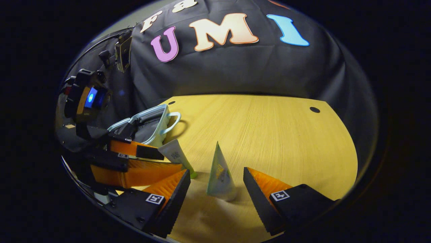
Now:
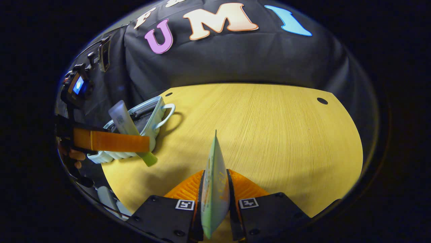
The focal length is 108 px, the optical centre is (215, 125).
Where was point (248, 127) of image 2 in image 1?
[246, 134]
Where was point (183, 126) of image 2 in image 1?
[187, 132]
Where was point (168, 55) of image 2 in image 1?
[173, 64]
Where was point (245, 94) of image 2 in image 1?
[244, 105]
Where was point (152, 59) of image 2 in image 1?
[156, 67]
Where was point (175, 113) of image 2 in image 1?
[180, 121]
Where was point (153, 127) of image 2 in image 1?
[161, 133]
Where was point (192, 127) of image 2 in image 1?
[196, 134]
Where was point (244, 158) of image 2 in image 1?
[242, 160]
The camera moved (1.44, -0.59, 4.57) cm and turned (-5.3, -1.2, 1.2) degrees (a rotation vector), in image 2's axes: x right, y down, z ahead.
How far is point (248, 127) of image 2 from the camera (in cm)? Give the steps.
Same point in image 1: (246, 134)
Lens distortion: small
With the camera's turn undone = (246, 134) rotated by (5.3, 1.2, -1.2) degrees = (248, 123)
Shift in y = 123 - 127 = -4 px, too small to triangulate
Estimated depth ≈ 29.7 cm
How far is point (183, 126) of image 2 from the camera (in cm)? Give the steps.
Same point in image 1: (187, 132)
Lens distortion: small
With the camera's turn undone = (187, 132) rotated by (5.3, 1.2, -1.2) degrees = (190, 123)
Shift in x = 190 - 183 = 7 px, too small to triangulate
Estimated depth ≈ 37.5 cm
